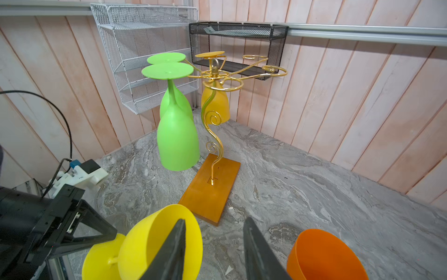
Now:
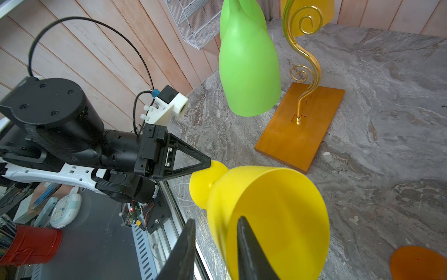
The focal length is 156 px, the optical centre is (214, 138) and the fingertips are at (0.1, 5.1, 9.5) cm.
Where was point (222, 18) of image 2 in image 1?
[163, 103]
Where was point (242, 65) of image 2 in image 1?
[174, 135]
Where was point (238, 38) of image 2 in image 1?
[173, 118]
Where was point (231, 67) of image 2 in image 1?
[168, 135]
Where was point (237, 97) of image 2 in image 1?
[169, 156]
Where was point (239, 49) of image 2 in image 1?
[173, 125]
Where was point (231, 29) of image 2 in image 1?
[169, 112]
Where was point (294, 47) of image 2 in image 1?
[208, 130]
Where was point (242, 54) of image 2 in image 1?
[175, 128]
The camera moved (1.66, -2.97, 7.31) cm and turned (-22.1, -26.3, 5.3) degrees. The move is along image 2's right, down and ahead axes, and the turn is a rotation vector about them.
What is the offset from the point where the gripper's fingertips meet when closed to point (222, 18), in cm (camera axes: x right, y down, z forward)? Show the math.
Same point in image 1: (163, 103)
Lens distortion: small, but non-square pixels can throw off triangulation
Depth by eye ≈ 19.2 cm
Right of the camera ≈ 1.0 cm
Down from the camera ≈ -13.7 cm
Offset = (right, down, depth) - fingertips = (1.0, -13.7, 19.2) - (0.1, 5.1, 9.5) = (0.9, -18.8, 9.7) cm
Would closing now pinch that exact spot? no
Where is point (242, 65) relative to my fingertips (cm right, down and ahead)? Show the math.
Same point in image 1: (174, 135)
Lens distortion: small
Without the rotation = (174, 135) rotated by (22.1, 26.3, -5.3) degrees = (244, 71)
Disparity in y = 71 - 65 = 6 px, too small to triangulate
Depth by eye ≈ 18.4 cm
Right of the camera ≈ 3.3 cm
Down from the camera ≈ -8.0 cm
Offset = (right, down, depth) - fingertips = (3.3, -8.0, 18.4) - (0.1, 5.1, 9.5) = (3.2, -13.1, 8.9) cm
Would closing now pinch that exact spot? no
